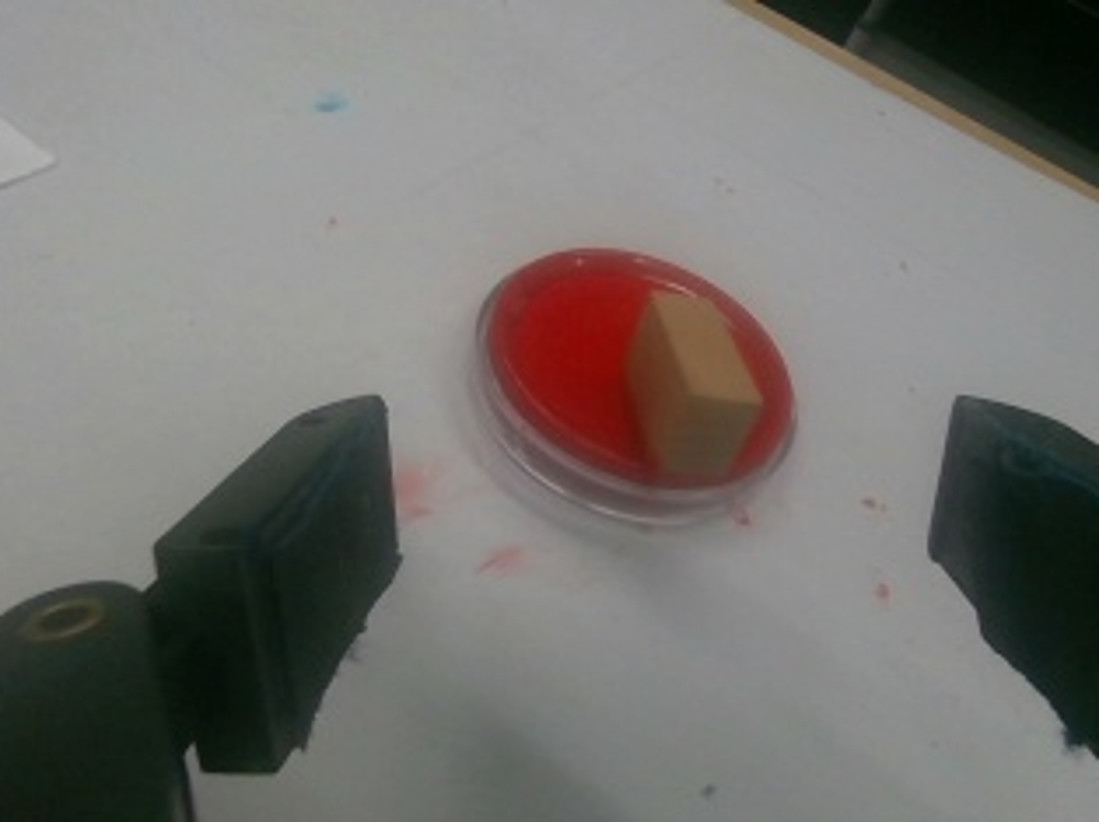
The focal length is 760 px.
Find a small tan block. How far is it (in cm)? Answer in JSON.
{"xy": [694, 393], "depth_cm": 14.1}
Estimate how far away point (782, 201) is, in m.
0.29
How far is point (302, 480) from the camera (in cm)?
7.5
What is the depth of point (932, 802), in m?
0.14
